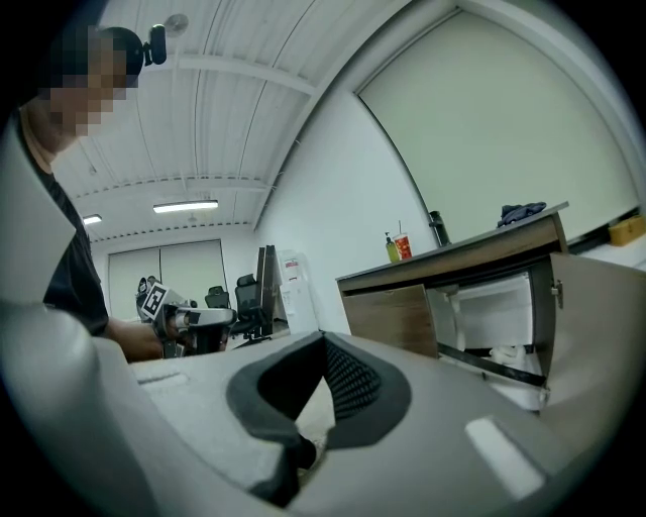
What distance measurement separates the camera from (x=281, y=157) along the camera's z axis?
2104mm

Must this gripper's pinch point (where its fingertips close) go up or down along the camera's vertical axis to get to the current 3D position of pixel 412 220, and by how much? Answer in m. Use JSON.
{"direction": "up", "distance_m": 0.304}

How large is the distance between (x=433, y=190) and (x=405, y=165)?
313mm

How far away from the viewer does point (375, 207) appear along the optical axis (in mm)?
1168

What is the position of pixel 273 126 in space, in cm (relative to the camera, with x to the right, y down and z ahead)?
(-72.1, -184.8, 170.7)

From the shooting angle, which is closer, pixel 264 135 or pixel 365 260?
pixel 365 260

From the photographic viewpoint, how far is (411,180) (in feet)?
3.198

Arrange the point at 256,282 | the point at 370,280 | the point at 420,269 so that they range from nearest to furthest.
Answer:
the point at 420,269, the point at 370,280, the point at 256,282

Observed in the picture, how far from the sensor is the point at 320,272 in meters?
1.875

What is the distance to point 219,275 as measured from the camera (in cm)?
365.0

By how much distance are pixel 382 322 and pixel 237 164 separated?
296.1 cm

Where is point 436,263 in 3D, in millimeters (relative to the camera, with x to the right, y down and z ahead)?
(310, 17, 363)

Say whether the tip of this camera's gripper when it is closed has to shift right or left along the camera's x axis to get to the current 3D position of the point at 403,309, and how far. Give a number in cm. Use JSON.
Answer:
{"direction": "right", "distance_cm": 27.3}

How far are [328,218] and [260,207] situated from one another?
243.8cm

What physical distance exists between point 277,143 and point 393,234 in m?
2.264

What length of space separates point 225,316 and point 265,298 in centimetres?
280.1

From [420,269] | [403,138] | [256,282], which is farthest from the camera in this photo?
[256,282]

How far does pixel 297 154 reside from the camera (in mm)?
2038

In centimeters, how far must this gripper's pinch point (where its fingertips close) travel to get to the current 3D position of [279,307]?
362.1

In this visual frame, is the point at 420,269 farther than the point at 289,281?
No

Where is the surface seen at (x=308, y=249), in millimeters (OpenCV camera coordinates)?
(-211, -95, 2050)

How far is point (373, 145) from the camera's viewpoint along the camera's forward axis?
107.7 cm

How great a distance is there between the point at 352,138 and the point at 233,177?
2290 millimetres

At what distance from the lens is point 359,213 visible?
130.6 centimetres

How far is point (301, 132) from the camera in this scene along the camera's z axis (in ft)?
6.191

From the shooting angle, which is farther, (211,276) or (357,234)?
(211,276)

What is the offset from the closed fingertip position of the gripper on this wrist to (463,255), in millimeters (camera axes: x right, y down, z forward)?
(359, -55, 197)
